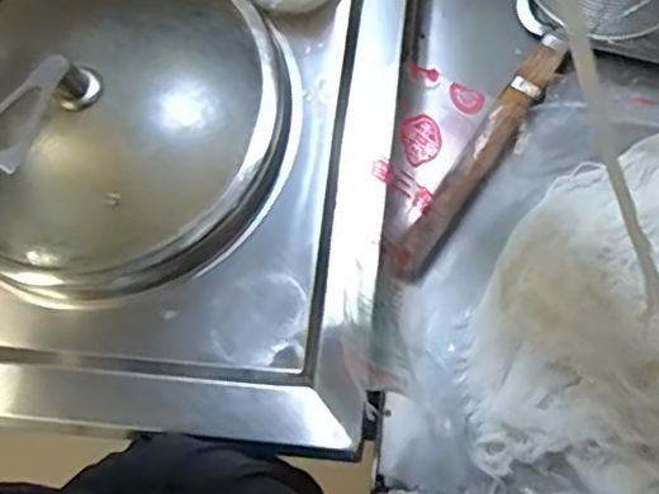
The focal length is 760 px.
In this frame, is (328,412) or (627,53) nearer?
(328,412)

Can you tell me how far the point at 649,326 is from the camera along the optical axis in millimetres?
625

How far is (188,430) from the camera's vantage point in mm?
624

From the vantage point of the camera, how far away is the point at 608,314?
641 mm

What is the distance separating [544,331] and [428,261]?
125 mm

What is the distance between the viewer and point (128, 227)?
65.5cm

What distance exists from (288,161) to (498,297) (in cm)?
22.7

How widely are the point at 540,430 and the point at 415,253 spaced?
0.618ft

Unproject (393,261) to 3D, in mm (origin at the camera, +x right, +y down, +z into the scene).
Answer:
(56, 12, 652)

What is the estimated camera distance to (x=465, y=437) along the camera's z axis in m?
0.657

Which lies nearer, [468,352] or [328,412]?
[328,412]

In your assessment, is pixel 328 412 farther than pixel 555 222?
No

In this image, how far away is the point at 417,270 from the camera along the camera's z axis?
703 mm

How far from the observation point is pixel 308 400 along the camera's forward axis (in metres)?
0.624

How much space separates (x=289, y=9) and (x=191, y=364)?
331 mm

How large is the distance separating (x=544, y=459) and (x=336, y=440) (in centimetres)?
18.4

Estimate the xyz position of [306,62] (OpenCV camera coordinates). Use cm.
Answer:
(-2.0, -17.3, 71.6)

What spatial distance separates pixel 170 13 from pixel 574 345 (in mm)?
461

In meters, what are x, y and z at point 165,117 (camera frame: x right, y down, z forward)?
(-0.138, -0.112, 0.670)

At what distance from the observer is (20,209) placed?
66.9 cm

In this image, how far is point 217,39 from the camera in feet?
2.225
